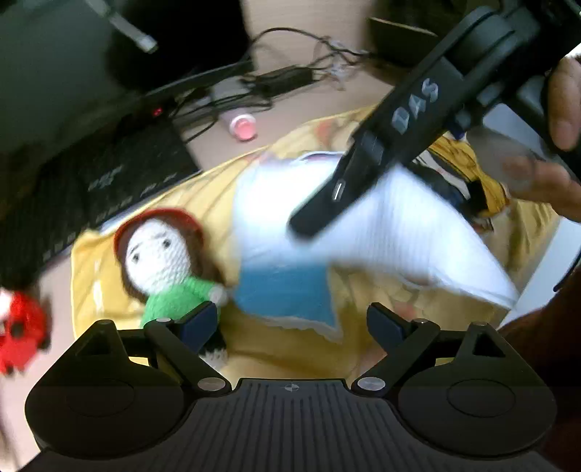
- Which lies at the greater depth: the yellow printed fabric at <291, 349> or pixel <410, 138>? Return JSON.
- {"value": "yellow printed fabric at <291, 349>"}
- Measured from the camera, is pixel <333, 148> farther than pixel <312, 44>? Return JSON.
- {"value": false}
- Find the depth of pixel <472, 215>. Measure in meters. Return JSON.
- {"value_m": 0.247}
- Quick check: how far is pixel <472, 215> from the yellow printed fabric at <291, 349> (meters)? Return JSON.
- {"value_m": 0.231}
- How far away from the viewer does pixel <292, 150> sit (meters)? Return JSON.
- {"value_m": 0.329}
